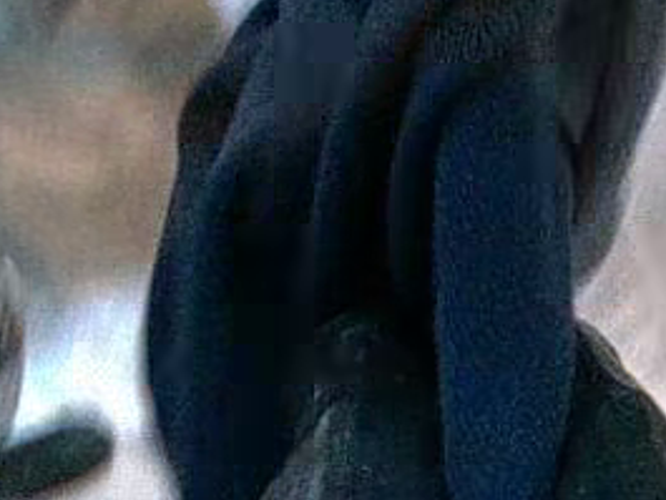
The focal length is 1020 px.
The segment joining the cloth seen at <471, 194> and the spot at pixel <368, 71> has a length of 0.018m.
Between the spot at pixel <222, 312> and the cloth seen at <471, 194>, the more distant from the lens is the spot at pixel <222, 312>.
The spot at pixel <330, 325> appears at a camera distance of 0.087m.
